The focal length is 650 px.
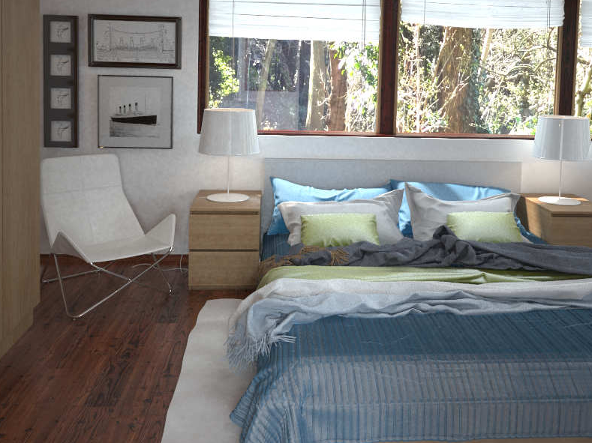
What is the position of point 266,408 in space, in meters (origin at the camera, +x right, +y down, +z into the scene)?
(-0.10, 0.64, 2.44)

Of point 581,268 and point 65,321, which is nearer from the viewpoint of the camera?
point 581,268

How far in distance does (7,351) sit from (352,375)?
178 cm

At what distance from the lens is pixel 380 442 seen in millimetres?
2496

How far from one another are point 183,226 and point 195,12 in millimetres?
1508

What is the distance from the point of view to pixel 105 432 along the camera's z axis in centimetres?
267

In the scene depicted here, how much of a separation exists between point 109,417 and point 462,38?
11.2 feet

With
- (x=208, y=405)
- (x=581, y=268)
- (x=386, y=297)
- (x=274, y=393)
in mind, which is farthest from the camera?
(x=581, y=268)

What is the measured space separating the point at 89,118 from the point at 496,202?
9.22 feet

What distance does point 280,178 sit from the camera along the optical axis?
15.3ft

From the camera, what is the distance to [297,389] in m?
2.47

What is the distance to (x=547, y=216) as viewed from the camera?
424 cm

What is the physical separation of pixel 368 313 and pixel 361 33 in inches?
92.9

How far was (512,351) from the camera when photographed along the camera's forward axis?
2.65m

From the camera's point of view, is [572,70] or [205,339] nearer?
[205,339]

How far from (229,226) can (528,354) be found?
2.03 m

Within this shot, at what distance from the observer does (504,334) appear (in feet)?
9.23

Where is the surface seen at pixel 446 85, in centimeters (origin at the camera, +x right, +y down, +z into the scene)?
(111, -100, 472)

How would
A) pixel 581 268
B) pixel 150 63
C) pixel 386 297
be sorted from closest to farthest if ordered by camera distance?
pixel 386 297
pixel 581 268
pixel 150 63

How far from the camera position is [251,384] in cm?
261

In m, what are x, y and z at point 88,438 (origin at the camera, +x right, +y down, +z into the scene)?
(-0.76, 0.79, 2.64)

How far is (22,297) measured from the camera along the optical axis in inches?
122

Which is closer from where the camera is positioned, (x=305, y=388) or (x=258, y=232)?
(x=305, y=388)
